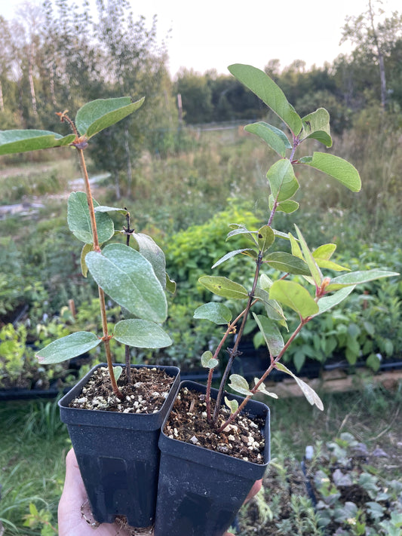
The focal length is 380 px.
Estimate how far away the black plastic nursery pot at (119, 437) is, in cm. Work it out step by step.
Opposite edges: (105, 364), (105, 522)
Real size ~ 11.2 cm
Size in the image = 522 - 364 = 158 px
Depth = focal length * real size / size in the image = 380 * 11.2 / 158 = 26.9 cm
